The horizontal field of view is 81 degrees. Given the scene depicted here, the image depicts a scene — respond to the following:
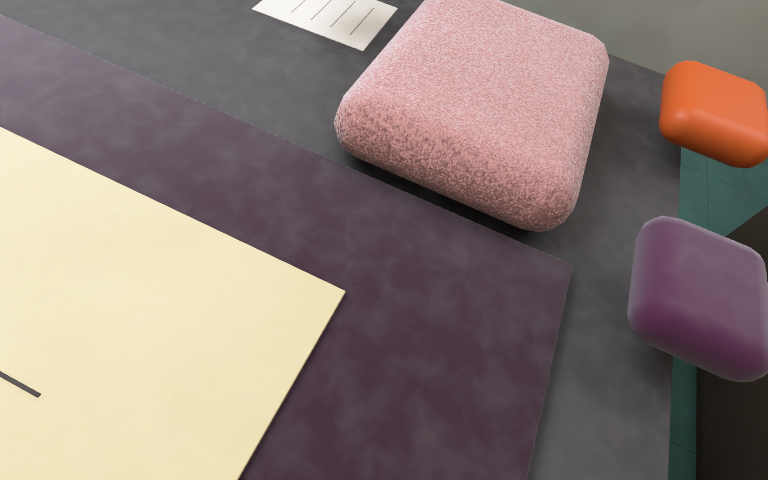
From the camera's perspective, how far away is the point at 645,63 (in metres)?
2.194

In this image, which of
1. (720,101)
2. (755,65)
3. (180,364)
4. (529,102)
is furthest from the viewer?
(755,65)

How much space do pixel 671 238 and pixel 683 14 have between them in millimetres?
1921

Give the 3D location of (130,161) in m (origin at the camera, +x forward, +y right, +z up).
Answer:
(0.706, -0.400, 0.124)

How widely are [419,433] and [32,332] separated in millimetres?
479

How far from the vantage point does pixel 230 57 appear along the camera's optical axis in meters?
0.917

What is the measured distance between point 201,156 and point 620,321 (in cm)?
71.9

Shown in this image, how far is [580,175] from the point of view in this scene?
0.717m

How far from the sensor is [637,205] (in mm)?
849

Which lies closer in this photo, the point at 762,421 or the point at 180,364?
the point at 180,364

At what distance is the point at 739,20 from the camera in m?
1.923

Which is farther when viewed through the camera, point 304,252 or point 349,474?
point 304,252

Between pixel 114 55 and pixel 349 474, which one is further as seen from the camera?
pixel 114 55

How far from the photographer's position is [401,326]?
0.616 meters

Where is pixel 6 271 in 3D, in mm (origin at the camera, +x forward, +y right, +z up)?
(571, -482, -40)

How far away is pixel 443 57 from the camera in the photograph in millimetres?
802

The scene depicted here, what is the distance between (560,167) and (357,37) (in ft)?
1.926

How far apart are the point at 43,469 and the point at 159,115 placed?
549 millimetres

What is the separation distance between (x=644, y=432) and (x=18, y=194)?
92.9cm

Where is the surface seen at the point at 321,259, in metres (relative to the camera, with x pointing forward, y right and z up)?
(0.657, -0.092, -0.029)

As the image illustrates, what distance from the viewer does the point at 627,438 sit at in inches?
23.36

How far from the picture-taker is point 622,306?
2.337ft

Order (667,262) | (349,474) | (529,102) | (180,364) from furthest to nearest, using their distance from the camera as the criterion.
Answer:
(529,102), (667,262), (180,364), (349,474)
